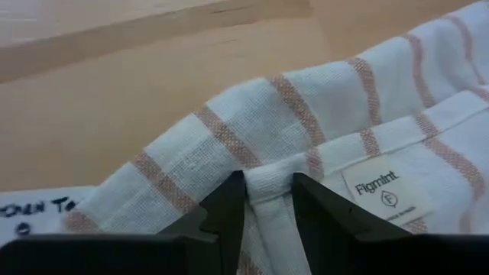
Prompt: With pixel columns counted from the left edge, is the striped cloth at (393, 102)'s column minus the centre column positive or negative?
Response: Positive.

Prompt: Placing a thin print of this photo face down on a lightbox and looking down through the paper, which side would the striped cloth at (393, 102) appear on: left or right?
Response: Left.

